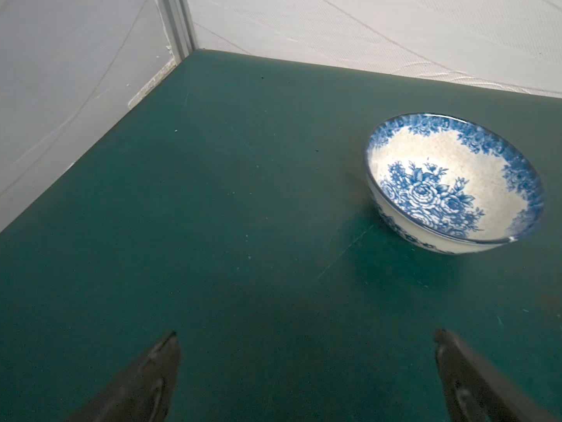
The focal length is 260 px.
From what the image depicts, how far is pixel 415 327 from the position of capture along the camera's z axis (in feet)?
0.546

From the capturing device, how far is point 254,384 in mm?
157

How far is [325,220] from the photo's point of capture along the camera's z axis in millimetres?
219

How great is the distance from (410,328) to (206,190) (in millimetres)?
194

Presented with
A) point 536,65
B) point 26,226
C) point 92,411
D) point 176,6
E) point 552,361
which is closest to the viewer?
point 92,411

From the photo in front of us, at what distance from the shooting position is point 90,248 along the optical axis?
21.7 centimetres

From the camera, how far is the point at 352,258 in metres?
0.197

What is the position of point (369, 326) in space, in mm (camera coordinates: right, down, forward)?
(59, 71, 169)

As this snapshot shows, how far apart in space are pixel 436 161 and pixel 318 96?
0.177 metres

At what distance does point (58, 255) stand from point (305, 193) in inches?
7.69

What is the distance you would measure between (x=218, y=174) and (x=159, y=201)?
0.055 m

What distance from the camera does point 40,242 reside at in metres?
0.223

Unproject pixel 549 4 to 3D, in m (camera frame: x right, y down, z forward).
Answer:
(0.315, -0.226, 0.264)

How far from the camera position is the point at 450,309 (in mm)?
171

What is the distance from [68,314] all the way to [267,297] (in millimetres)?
130

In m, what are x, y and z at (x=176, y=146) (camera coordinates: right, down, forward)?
(-0.109, -0.064, 0.285)

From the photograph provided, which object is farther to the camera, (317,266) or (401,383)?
(317,266)

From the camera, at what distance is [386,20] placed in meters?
0.330

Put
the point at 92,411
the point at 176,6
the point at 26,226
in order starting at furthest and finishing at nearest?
the point at 176,6, the point at 26,226, the point at 92,411

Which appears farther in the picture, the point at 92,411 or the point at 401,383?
the point at 401,383

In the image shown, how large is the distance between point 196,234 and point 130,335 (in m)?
0.074

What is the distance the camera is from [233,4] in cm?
37.8

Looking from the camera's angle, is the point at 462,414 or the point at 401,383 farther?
the point at 401,383
